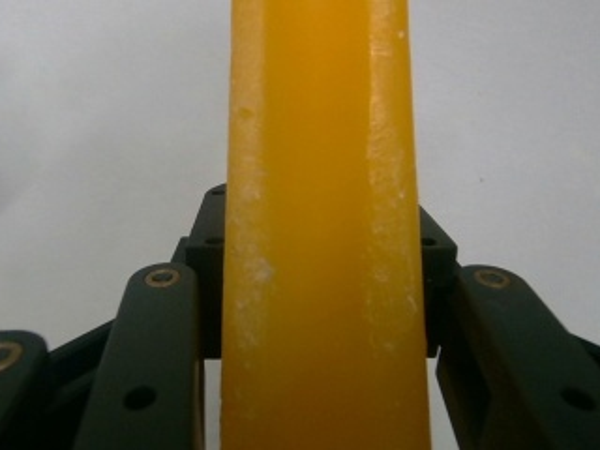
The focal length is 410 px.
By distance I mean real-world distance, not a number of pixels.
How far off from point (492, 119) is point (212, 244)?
0.17 meters

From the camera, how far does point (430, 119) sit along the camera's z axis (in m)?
0.20

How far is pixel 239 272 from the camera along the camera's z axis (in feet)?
0.24

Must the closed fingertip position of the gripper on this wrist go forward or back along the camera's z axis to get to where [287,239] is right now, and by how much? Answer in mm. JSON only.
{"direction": "back", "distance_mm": 35}

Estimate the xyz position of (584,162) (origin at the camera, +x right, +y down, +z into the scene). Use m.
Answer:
(0.135, -0.030, 0.200)

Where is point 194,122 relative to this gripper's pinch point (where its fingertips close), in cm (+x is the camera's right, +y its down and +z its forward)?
(-4.7, -4.2, 7.4)

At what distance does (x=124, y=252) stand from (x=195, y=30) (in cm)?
10.9

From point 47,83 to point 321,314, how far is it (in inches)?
7.06

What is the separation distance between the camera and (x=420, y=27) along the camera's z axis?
20.5cm

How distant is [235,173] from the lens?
76 millimetres

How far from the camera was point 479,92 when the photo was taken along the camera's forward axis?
20.2cm

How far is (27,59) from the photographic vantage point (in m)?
0.18

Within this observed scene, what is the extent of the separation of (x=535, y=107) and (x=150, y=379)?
0.22 meters

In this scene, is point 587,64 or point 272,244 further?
point 587,64

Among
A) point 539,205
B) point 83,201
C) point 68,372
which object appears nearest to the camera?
point 68,372

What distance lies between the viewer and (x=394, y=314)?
0.07 m

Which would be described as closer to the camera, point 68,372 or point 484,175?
point 68,372

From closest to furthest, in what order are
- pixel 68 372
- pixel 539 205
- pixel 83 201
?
1. pixel 68 372
2. pixel 83 201
3. pixel 539 205

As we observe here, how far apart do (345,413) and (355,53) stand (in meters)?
0.07

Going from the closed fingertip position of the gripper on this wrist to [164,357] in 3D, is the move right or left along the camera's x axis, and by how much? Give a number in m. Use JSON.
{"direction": "left", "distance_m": 0.019}

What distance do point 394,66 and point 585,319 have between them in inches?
6.46

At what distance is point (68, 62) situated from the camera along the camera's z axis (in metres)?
0.18

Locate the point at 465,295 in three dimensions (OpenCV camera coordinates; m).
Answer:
(0.030, 0.013, 0.075)

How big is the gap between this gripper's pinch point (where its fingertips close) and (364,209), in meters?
0.04

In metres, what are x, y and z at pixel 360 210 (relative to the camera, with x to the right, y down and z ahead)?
(0.011, -0.003, 0.075)

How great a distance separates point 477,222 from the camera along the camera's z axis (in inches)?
7.37
